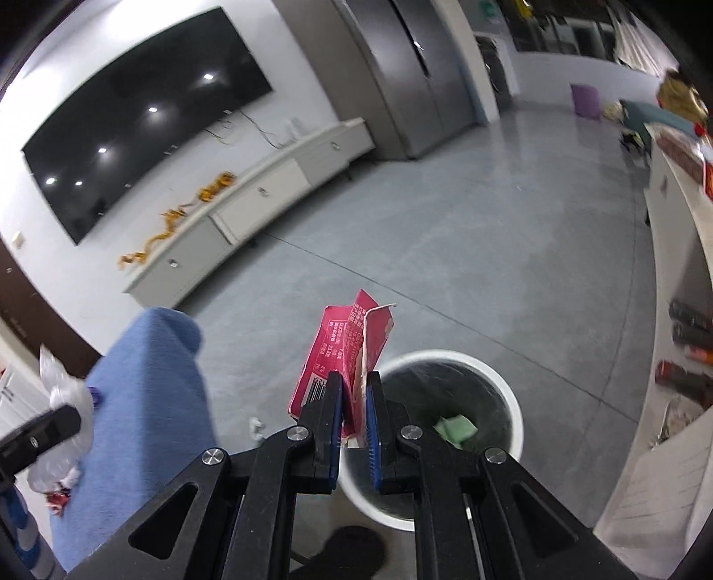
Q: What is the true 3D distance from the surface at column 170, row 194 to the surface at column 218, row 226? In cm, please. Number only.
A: 44.5
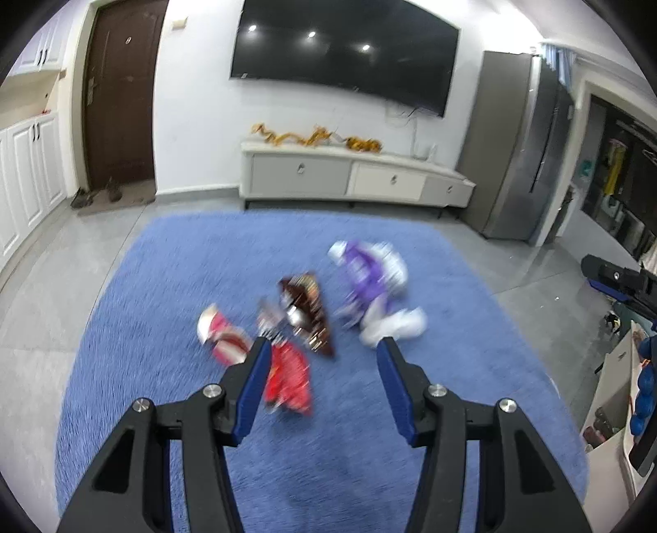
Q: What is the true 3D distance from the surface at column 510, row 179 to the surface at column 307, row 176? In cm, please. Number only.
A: 157.3
